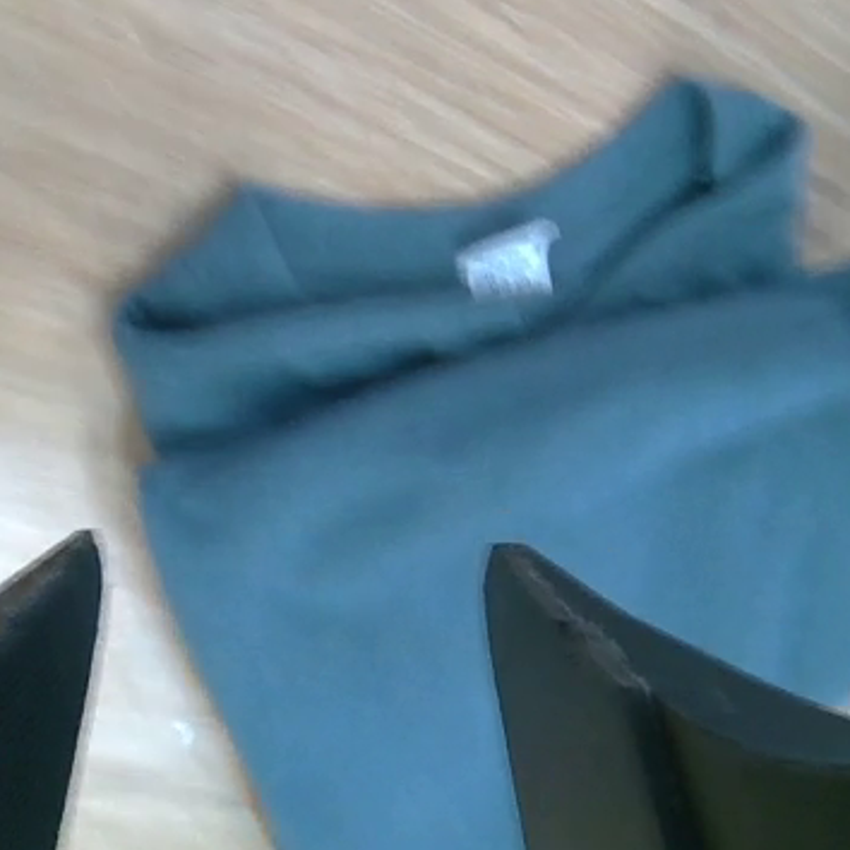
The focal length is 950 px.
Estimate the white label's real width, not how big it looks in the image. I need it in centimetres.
1.9cm.
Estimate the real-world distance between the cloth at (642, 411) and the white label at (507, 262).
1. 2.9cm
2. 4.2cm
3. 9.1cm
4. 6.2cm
4.
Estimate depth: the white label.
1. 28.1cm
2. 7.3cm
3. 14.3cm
1.
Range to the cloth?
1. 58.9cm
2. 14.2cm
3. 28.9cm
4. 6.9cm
3.
